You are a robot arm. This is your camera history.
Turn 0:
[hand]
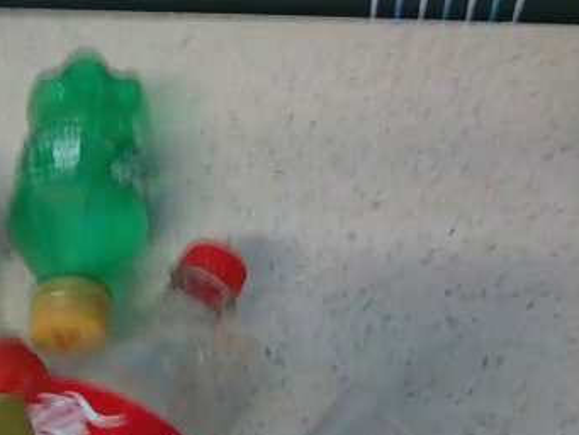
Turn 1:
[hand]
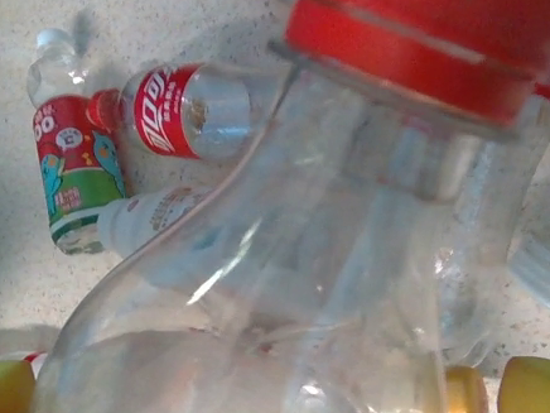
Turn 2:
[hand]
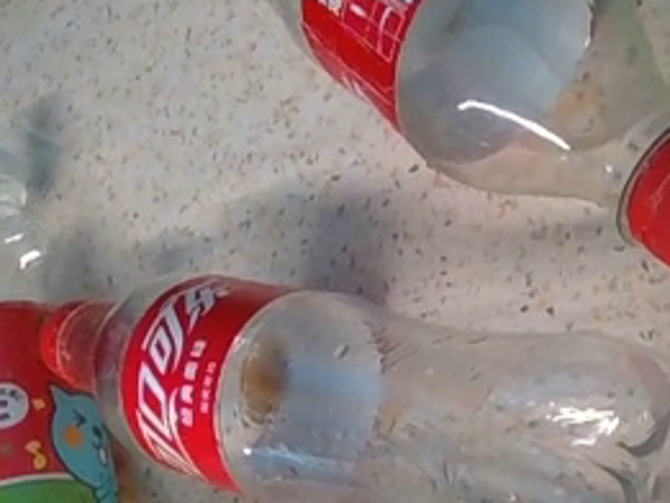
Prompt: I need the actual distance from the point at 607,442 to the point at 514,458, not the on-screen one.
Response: Roughly 2.0 cm.

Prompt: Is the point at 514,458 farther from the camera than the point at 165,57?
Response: No.

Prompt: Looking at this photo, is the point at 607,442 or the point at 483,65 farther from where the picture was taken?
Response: The point at 483,65.

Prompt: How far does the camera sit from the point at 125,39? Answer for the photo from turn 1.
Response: Roughly 42.7 cm from the viewpoint.

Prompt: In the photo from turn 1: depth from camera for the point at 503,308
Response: 23.5 cm, roughly.

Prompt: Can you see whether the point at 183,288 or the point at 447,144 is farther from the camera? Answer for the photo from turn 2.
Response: The point at 183,288 sits farther back.

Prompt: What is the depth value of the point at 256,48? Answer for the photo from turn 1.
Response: Depth: 33.7 cm.

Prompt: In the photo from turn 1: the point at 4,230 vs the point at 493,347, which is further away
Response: The point at 4,230 is farther.

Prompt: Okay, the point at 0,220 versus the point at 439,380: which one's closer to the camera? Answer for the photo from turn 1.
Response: The closer one is the point at 439,380.

